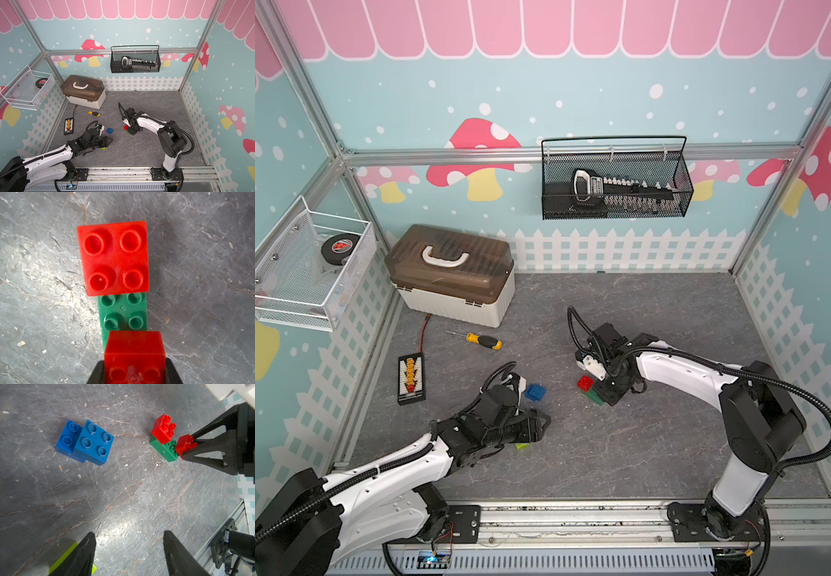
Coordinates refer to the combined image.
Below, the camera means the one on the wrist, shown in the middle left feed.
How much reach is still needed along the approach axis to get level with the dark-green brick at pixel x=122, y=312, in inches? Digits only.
0.8

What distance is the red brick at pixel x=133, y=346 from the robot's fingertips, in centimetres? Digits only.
2.1

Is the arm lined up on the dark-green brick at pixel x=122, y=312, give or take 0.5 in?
no

